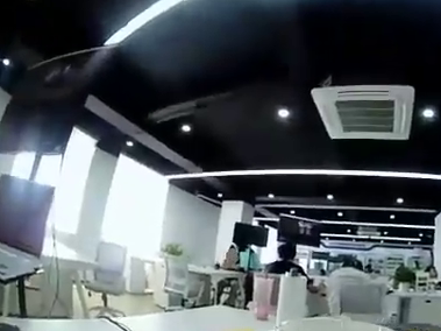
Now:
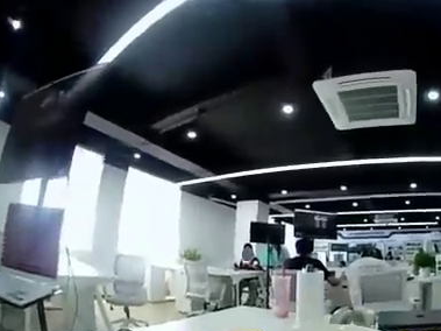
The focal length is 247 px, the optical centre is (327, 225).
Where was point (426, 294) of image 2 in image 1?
[404, 309]
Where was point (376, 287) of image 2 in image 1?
[355, 298]
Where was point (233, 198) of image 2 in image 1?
[219, 197]
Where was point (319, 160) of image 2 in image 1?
[309, 167]
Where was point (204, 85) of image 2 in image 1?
[204, 80]
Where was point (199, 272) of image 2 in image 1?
[179, 267]
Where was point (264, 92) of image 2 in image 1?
[262, 94]
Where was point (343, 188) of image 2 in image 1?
[330, 197]
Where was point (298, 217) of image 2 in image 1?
[283, 222]
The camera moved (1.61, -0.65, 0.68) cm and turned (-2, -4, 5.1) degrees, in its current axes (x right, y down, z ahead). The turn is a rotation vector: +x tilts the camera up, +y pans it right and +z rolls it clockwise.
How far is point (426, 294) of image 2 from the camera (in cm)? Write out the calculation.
Same point in image 1: (404, 309)
Lens distortion: too large to triangulate
Depth by eye ≈ 251.8 cm
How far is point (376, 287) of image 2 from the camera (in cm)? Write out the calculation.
Same point in image 1: (355, 298)
Lens distortion: small
With the camera's turn undone = (355, 298) rotated by (2, 4, -5.1) degrees = (378, 286)
Disparity in x = 378 − 376 = 2 px, too small to triangulate
Depth by eye ≈ 203.4 cm
